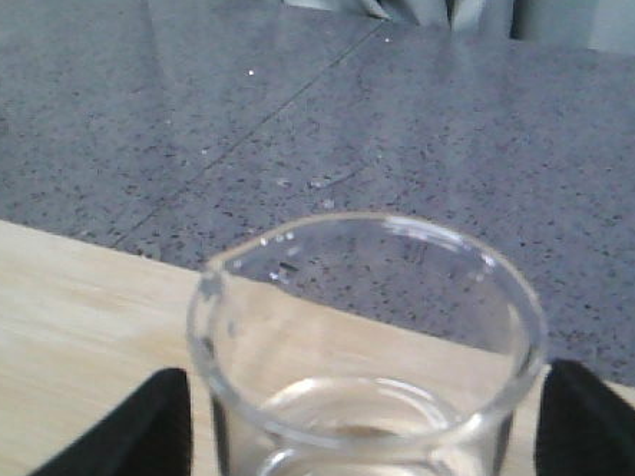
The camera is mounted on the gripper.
Query: How distant is pixel (344, 25) from pixel (521, 468) (inches)?
Result: Approximately 14.9 inches
Query: Farther one, pixel (499, 111) or pixel (235, 43)?
Result: Pixel (235, 43)
Query: Tell me which of pixel (7, 165) and pixel (521, 468) sits nearer to the lens.
Result: Pixel (521, 468)
Query: Say the depth of pixel (45, 329). (in inches)
Result: Approximately 7.4 inches
Query: Range to pixel (344, 25) (inches)?
Result: Approximately 18.6 inches
Query: how far away is pixel (595, 283) from the camera in this shot
(in inches)
Result: Approximately 9.1 inches
Query: Report the point-to-point distance between pixel (595, 283) and pixel (499, 111). (in inches)
Result: Approximately 5.8 inches
Query: What's the distance between pixel (7, 165) and pixel (235, 43) (inches)?
Result: Approximately 7.0 inches
